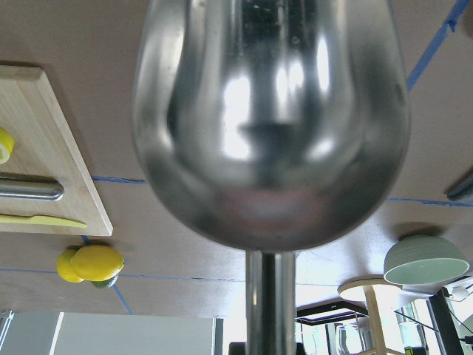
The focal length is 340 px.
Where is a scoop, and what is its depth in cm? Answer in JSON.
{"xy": [271, 110], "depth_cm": 8.2}
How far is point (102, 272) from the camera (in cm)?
61.2
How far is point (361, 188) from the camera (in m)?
0.09
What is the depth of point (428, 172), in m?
0.44
